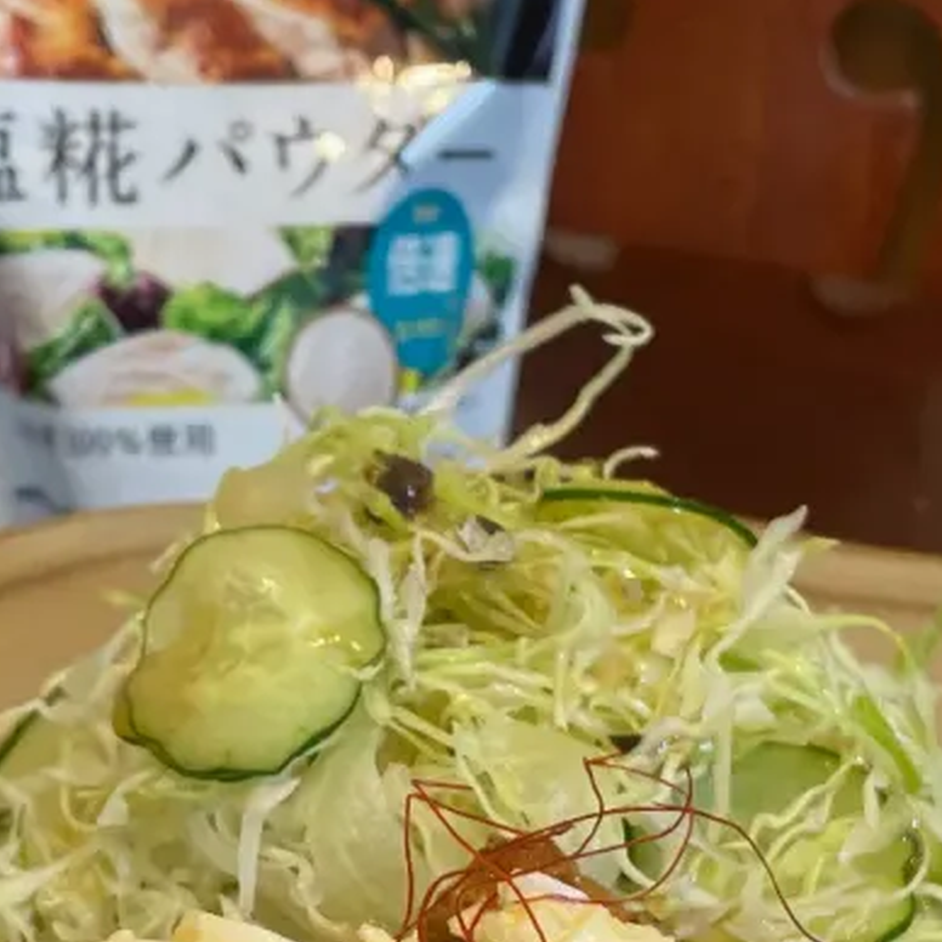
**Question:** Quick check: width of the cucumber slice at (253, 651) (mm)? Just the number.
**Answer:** 27

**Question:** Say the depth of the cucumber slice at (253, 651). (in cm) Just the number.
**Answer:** 38.9

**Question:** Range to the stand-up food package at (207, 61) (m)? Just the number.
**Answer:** 0.494

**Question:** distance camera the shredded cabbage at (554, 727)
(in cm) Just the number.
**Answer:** 40.7

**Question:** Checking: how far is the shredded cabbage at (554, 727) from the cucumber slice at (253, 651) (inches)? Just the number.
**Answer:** 1.6

